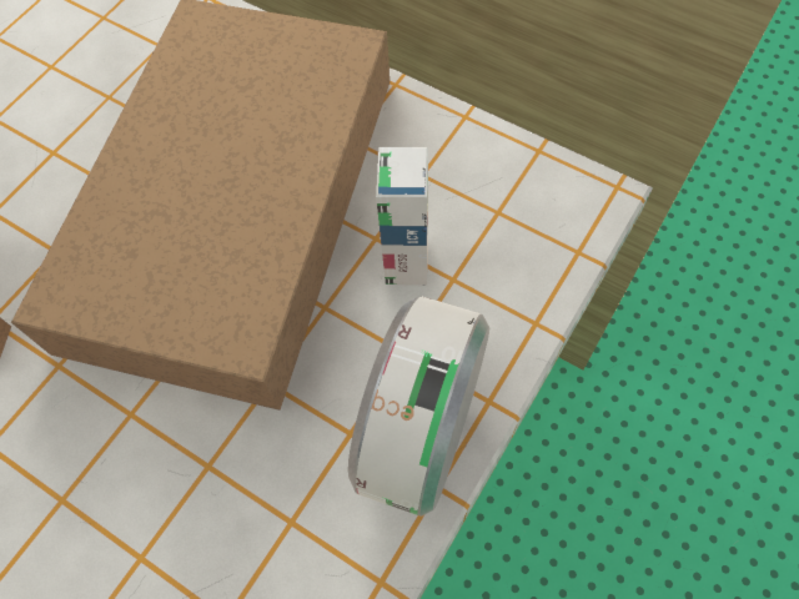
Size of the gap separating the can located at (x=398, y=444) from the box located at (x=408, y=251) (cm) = 3 centimetres
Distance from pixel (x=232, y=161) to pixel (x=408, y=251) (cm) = 10 centimetres
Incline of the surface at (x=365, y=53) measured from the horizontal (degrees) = 0 deg
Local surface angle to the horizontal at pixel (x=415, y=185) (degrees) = 0 deg
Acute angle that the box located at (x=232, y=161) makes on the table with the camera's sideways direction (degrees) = 76 deg
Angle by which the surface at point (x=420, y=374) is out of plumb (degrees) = 86 deg
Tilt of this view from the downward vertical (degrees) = 26 deg
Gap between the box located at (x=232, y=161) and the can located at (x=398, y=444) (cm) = 5 centimetres
